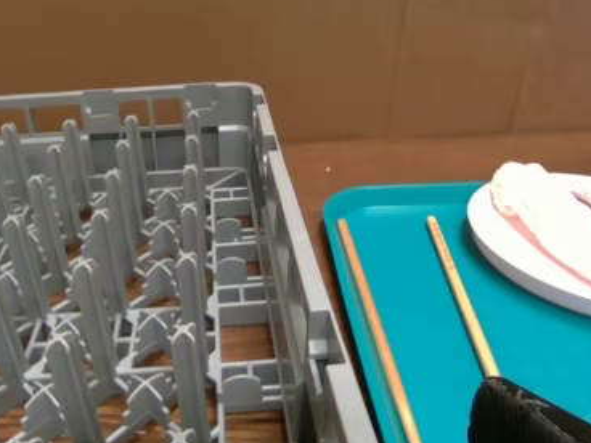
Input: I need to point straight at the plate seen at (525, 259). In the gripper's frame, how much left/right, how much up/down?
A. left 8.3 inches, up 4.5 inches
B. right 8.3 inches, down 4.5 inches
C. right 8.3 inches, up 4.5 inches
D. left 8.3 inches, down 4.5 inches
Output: B. right 8.3 inches, down 4.5 inches
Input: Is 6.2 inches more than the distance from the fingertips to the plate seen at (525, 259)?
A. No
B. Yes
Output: A. No
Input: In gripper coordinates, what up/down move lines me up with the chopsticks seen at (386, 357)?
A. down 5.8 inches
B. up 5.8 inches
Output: A. down 5.8 inches
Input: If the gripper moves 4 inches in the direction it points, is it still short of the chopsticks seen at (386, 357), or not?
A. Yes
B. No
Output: A. Yes
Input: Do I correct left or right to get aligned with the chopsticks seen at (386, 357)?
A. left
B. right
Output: B. right
